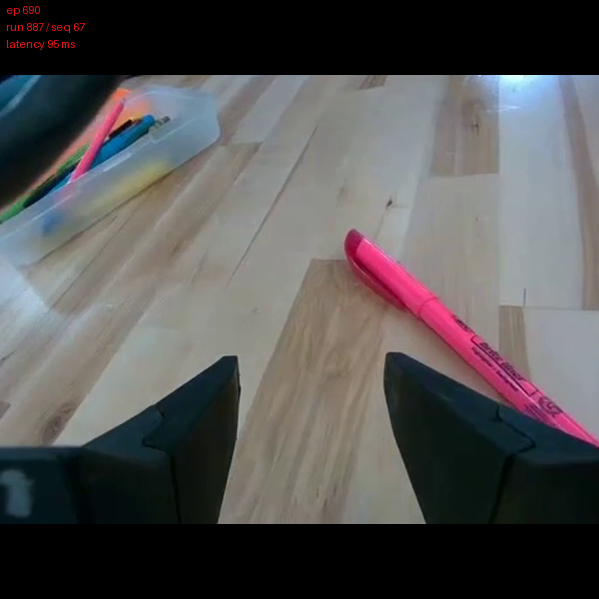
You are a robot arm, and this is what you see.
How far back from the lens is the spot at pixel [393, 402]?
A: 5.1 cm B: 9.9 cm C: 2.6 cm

B

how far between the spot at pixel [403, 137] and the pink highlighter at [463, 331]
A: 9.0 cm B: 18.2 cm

B

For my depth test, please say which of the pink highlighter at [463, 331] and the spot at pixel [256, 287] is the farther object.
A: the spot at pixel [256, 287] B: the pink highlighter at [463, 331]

A

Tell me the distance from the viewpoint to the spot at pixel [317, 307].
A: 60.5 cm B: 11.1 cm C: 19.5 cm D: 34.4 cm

C

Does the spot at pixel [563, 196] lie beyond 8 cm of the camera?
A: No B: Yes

B

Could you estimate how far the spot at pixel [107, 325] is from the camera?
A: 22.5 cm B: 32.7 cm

A

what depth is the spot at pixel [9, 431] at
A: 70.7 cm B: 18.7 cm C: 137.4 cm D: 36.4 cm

B

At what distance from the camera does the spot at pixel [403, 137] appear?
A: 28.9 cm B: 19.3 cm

A

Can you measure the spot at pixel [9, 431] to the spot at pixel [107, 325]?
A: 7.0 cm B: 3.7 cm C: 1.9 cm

A

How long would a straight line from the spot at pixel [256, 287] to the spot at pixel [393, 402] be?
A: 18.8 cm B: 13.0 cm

B

